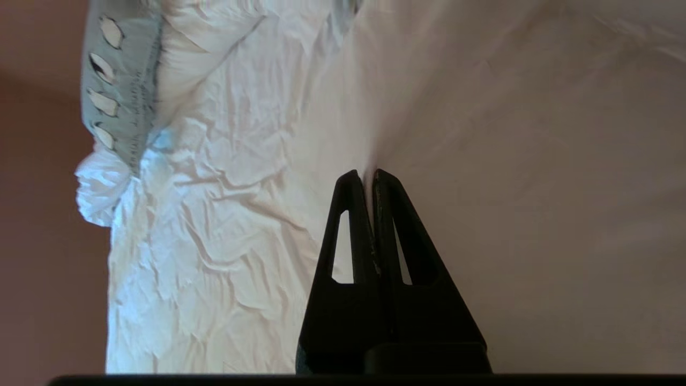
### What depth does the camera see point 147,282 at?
Approx. 115.8 cm

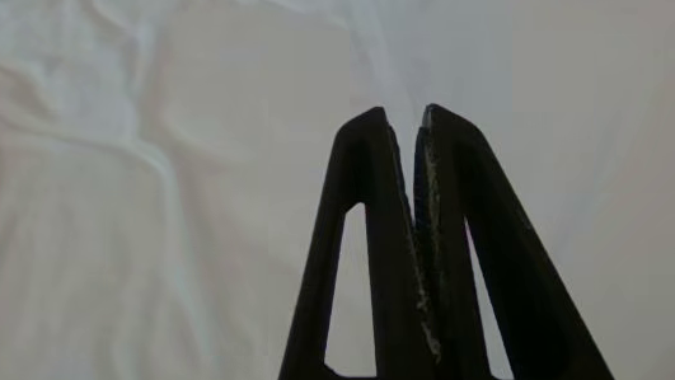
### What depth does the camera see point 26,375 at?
Approx. 49.4 cm

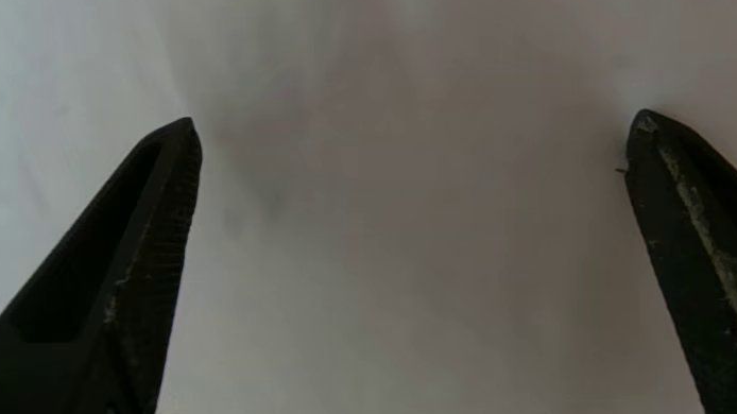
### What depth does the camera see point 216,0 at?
Approx. 31.1 cm

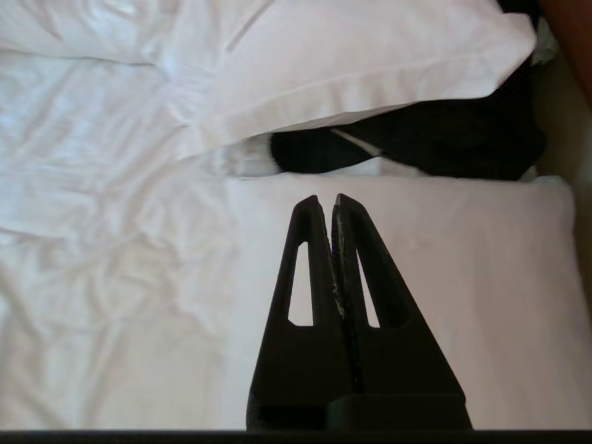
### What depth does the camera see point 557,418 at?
Approx. 29.9 cm

